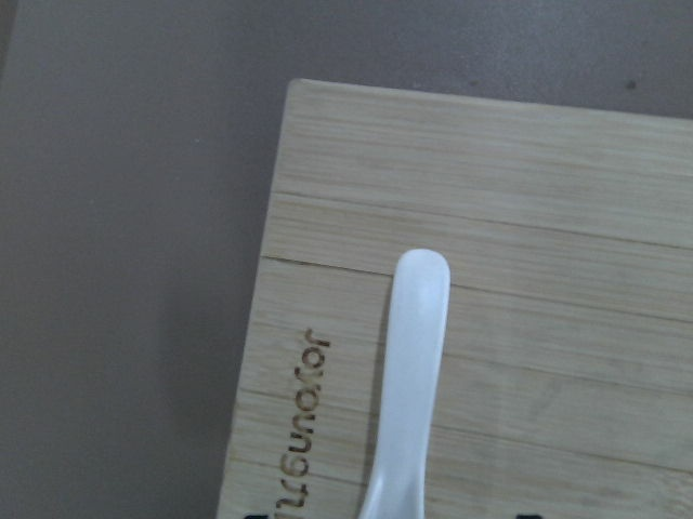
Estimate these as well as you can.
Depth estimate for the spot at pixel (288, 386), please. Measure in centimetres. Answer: Around 16.4 centimetres
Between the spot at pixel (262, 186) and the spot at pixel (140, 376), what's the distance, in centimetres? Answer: Around 8.5 centimetres
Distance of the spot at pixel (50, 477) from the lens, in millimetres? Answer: Around 188 millimetres
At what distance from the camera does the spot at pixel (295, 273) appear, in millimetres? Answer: Around 167 millimetres
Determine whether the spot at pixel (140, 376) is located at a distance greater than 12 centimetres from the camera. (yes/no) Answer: Yes
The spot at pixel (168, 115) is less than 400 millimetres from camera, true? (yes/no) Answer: Yes
